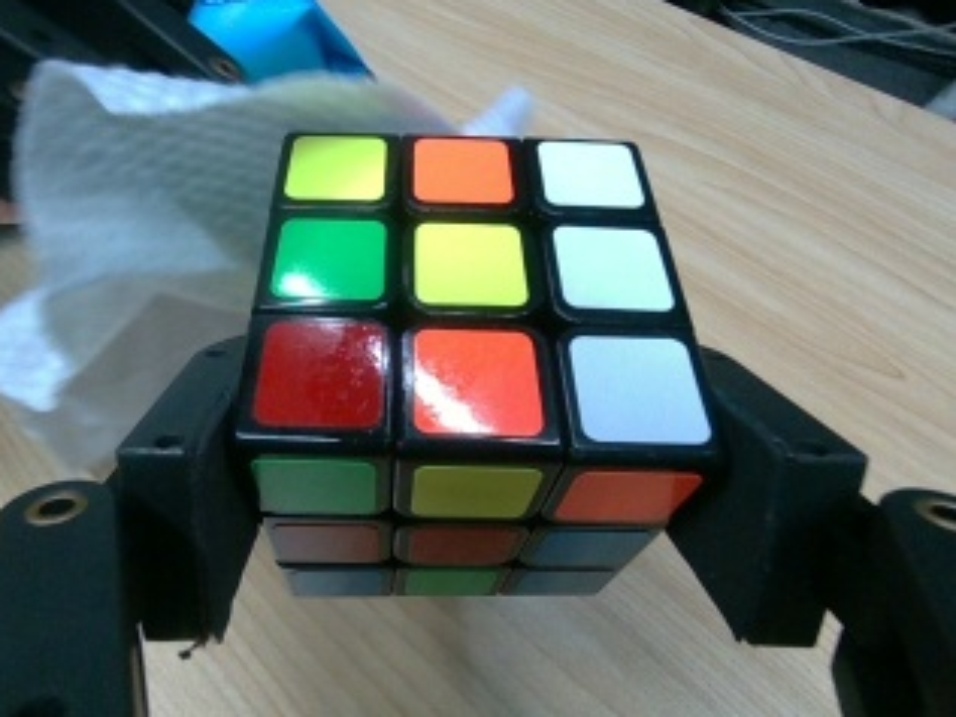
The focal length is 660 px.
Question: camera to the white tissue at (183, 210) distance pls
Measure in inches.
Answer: 4

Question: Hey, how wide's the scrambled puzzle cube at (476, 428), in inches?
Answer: 2

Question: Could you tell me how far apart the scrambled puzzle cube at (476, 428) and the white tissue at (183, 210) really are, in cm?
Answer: 7

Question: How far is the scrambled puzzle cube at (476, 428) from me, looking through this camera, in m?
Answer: 0.06

